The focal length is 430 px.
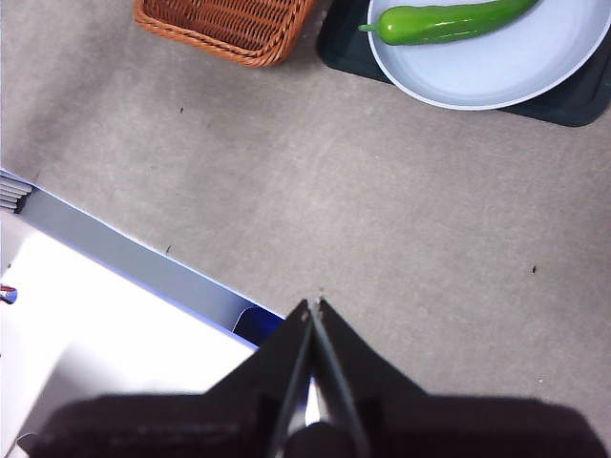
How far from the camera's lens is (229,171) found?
45.1 cm

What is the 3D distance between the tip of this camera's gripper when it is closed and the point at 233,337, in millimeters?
310

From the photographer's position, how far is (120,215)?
19.02 inches

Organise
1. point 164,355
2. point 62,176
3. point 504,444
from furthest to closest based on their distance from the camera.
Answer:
point 62,176, point 164,355, point 504,444

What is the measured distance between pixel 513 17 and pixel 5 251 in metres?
0.608

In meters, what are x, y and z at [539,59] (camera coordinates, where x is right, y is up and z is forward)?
(0.192, 0.143, 0.366)

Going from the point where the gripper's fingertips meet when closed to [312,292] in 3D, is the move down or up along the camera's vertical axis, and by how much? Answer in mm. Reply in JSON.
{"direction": "down", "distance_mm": 31}

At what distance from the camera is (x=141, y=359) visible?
1.442ft

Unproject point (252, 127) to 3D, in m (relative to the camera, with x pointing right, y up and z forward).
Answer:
(-0.064, 0.106, 0.452)

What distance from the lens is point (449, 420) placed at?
2.14 inches

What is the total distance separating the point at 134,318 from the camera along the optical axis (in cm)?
45.3

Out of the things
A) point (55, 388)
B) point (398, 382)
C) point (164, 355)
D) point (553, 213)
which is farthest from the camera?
point (55, 388)

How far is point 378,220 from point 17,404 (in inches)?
17.46

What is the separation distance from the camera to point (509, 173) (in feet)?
1.198

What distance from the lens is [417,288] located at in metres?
0.370

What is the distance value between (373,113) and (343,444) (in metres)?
0.379

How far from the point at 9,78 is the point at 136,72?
217 mm

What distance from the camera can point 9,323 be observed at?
1.643 ft

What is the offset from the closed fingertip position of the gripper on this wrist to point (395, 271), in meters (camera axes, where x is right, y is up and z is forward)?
(0.072, -0.009, 0.255)

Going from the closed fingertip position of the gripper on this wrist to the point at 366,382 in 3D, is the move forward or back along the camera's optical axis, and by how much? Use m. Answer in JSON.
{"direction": "back", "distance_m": 0.040}

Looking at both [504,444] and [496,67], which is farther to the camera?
[496,67]

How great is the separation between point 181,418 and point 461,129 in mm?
380

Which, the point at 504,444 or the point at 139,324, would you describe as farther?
the point at 139,324

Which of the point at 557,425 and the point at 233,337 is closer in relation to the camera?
the point at 557,425

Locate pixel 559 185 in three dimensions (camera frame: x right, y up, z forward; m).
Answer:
(0.200, 0.034, 0.351)

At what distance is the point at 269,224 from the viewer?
425 millimetres

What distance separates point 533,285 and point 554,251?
3.2 centimetres
